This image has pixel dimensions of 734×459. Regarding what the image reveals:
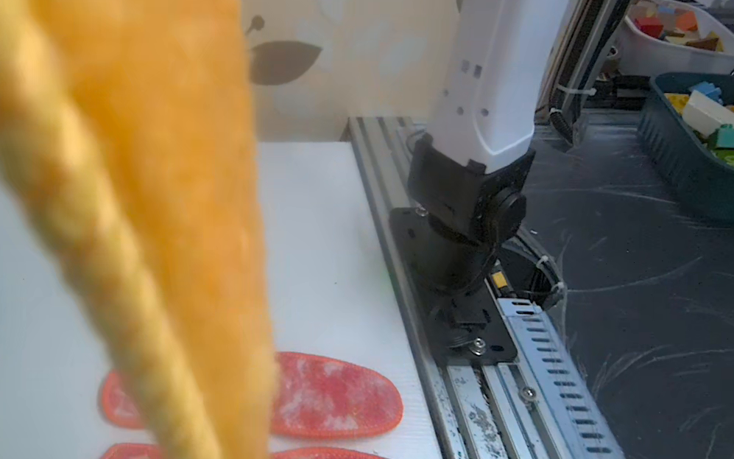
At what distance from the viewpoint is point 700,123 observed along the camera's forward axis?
0.691m

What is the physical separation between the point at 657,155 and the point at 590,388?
386 millimetres

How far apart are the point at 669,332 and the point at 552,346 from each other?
0.113 meters

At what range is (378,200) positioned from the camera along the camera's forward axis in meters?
0.616

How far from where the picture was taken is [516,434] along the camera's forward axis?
1.376 ft

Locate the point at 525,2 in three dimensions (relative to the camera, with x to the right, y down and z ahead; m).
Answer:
(0.085, -0.122, 0.328)

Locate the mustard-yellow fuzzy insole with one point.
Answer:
[129, 93]

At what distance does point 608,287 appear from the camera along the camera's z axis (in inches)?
22.15

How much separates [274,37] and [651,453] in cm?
57.3

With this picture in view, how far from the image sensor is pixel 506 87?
36.1 cm

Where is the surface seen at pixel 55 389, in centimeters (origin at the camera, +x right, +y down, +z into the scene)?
(-25.7, 12.4, 35.3)

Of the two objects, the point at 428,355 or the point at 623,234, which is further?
the point at 623,234

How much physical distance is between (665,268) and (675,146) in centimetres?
17.6

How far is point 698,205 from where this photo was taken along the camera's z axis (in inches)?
26.51

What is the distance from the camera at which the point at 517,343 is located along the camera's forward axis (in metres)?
0.487

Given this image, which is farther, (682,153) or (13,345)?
(682,153)

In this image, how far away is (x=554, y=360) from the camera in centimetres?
48.1

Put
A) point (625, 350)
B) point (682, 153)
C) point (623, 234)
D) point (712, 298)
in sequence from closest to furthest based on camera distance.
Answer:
point (625, 350)
point (712, 298)
point (623, 234)
point (682, 153)
